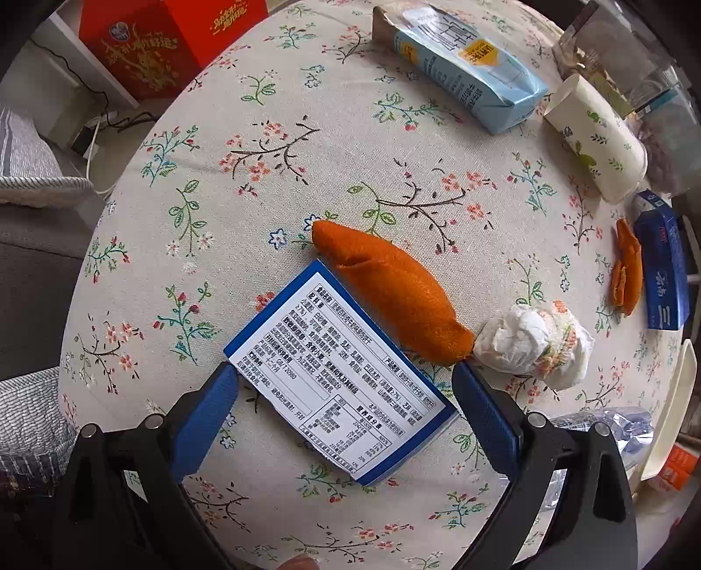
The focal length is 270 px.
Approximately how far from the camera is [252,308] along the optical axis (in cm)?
12.2

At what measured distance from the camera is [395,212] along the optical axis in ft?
0.411

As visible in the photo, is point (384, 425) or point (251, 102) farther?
point (251, 102)

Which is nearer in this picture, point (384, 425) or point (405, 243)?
point (384, 425)

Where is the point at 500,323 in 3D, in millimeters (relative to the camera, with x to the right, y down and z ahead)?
(73, 15, 111)

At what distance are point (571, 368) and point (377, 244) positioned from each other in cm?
11.7

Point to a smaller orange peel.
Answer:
(624, 274)

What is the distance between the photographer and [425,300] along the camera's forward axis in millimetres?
103

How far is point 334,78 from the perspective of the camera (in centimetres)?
12.9

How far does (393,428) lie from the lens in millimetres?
102

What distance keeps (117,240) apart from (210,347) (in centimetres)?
9.7

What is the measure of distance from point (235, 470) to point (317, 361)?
0.090 metres

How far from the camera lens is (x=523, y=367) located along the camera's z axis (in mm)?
98

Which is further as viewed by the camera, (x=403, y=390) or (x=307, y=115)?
(x=307, y=115)

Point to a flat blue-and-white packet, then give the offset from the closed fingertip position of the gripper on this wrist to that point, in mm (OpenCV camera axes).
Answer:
(340, 373), offset (-2, -2, -28)

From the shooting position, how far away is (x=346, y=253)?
0.107 m

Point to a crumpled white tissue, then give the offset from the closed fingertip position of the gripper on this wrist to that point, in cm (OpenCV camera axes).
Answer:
[537, 340], offset (8.0, -1.4, -4.0)

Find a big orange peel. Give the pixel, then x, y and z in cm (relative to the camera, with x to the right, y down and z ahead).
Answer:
[390, 292], at (1.7, 0.1, 10.4)

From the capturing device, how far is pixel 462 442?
0.120 meters

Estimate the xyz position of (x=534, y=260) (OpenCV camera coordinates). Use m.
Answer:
(0.108, -0.017, 0.126)

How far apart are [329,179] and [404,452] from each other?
0.132 metres
